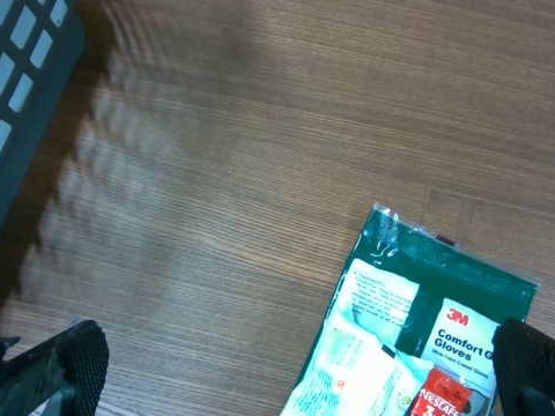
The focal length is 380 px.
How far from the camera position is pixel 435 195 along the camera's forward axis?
30.2 cm

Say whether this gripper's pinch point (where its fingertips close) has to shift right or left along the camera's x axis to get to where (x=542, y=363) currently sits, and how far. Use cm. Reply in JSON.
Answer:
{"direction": "right", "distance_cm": 4.8}

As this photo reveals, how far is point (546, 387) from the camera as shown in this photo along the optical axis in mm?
69

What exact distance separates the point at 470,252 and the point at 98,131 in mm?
322

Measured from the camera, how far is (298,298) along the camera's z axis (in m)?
0.285

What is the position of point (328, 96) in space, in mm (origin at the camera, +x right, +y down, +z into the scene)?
(46, -98, 327)

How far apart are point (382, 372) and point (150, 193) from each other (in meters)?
0.221

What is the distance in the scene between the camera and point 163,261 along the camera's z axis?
0.296 m

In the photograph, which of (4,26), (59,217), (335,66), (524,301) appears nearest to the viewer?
(4,26)

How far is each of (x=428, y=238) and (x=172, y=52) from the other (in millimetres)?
273

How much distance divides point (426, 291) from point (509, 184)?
0.122 m

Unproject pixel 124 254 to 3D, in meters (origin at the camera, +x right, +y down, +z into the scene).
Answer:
(-0.118, 0.036, 0.299)

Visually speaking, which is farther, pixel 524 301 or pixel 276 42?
pixel 276 42

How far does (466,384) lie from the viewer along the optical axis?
0.249 m

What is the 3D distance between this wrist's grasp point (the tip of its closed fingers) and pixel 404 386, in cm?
18.8

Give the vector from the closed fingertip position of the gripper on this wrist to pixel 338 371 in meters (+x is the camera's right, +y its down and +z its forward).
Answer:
(0.036, 0.078, 0.158)

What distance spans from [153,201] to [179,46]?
14.6 cm

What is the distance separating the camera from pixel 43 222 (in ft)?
1.010

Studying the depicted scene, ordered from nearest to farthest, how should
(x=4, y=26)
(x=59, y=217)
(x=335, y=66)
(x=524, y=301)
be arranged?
(x=4, y=26) < (x=524, y=301) < (x=59, y=217) < (x=335, y=66)

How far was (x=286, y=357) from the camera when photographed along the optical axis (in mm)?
275

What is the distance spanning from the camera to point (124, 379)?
0.276 meters

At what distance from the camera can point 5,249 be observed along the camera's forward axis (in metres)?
0.303

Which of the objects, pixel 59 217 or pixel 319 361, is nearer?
pixel 319 361

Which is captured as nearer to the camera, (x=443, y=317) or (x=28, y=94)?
(x=443, y=317)

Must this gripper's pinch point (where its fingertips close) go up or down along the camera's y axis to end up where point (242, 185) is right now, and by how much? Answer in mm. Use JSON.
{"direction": "up", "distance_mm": 52}

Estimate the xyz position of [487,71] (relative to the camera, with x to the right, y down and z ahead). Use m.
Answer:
(0.192, -0.125, 0.329)

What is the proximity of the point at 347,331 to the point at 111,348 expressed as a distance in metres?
0.173
